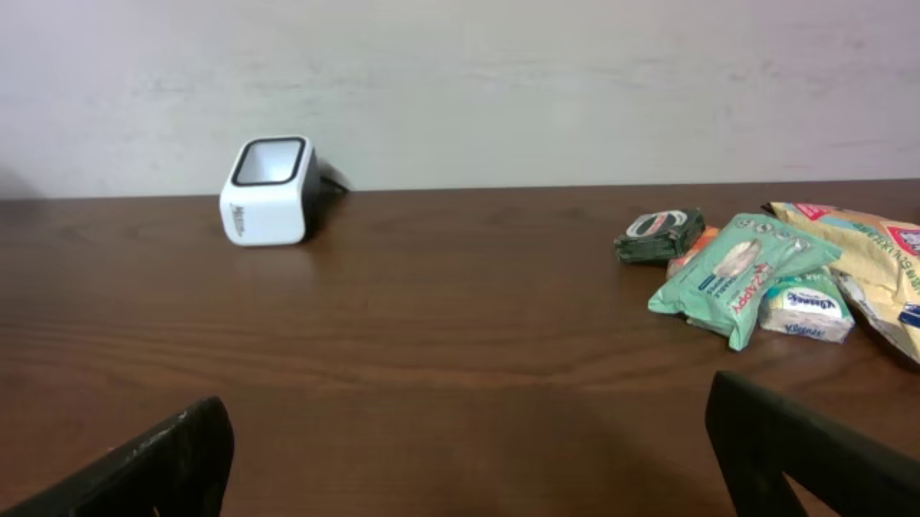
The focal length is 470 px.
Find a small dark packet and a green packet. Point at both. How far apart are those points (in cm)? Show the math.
Small dark packet: at (660, 234), depth: about 41.5 cm
Green packet: at (741, 273), depth: about 34.8 cm
Difference across the image: about 4.5 cm
Depth difference = 41.5 - 34.8 = 6.7 cm
Straight-line distance = sqrt(difference across the image^2 + depth difference^2) = sqrt(4.5^2 + 6.7^2) = 8.1 cm
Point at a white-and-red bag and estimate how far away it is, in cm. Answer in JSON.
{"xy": [863, 259], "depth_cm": 36.7}
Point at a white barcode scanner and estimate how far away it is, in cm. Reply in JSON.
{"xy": [269, 190], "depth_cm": 47.8}
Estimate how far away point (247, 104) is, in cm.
57.3
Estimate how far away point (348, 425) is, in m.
0.300
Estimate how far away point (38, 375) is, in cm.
35.2
